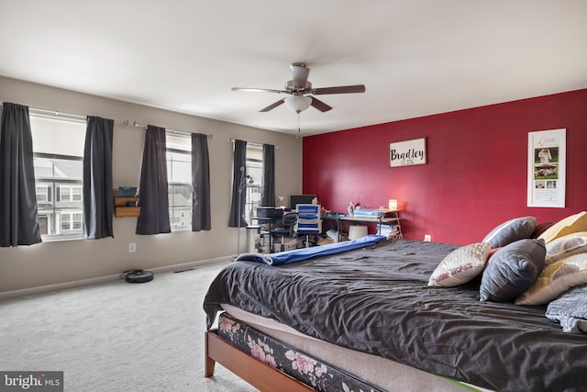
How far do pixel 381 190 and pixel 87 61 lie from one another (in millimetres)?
4515

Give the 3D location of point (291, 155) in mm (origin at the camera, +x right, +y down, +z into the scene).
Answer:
(-48, -837, 6781)

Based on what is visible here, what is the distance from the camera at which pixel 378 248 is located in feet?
9.57

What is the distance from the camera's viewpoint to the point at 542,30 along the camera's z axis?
2.51 meters

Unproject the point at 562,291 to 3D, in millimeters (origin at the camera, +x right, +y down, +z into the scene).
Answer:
(1055, 374, 1281)

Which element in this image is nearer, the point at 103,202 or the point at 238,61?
the point at 238,61

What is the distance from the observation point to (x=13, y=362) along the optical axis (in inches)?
86.5

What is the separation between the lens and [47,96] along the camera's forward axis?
3.85m

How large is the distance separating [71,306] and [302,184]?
183 inches

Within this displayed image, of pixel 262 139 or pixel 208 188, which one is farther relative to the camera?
pixel 262 139

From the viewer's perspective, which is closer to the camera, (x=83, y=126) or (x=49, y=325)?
(x=49, y=325)

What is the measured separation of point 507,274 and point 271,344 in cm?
117

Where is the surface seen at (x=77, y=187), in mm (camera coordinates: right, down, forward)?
(-2748, -105, 4160)

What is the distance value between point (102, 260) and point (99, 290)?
21.2 inches

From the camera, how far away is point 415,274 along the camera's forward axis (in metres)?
1.94

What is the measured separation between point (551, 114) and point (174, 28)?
443 centimetres

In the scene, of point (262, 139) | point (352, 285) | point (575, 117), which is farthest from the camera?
point (262, 139)

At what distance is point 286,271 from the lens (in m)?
1.93

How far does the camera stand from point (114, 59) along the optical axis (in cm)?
310

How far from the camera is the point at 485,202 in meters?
4.61

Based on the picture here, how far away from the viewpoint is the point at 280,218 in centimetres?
562

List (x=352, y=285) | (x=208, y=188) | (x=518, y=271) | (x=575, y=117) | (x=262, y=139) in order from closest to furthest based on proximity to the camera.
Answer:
(x=518, y=271) → (x=352, y=285) → (x=575, y=117) → (x=208, y=188) → (x=262, y=139)

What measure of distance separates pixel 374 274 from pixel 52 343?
2.45 meters
